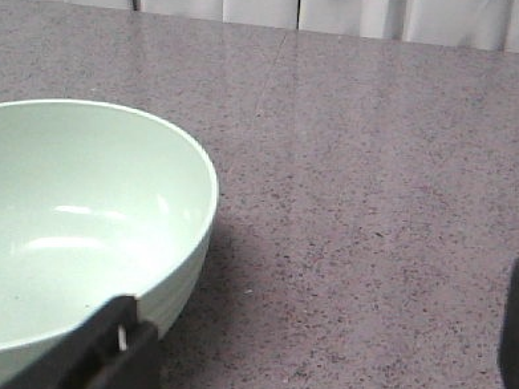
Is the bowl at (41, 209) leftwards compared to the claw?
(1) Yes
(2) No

1

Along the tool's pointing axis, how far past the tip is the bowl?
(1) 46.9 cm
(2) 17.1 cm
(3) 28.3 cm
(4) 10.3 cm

3

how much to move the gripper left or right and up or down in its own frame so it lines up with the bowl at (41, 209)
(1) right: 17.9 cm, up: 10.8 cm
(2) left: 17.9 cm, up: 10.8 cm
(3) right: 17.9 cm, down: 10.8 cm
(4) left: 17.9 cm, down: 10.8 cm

4

